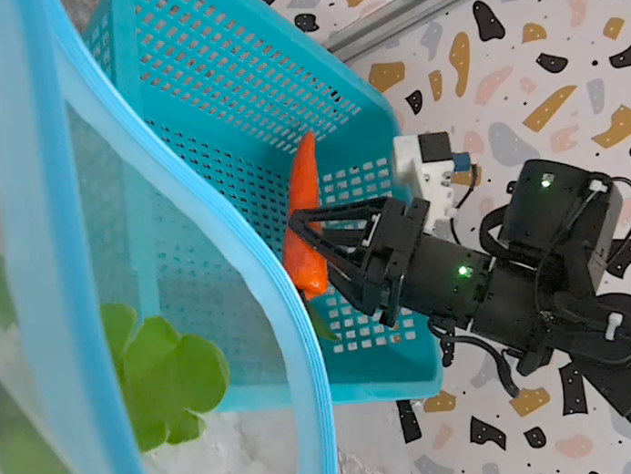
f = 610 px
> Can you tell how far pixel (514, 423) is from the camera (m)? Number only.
0.715
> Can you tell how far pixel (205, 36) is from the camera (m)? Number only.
0.437
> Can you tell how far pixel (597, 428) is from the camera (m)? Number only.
0.679
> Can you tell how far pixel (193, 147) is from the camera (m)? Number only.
0.501
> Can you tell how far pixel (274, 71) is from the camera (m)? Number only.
0.495
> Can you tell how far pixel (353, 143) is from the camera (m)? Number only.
0.592
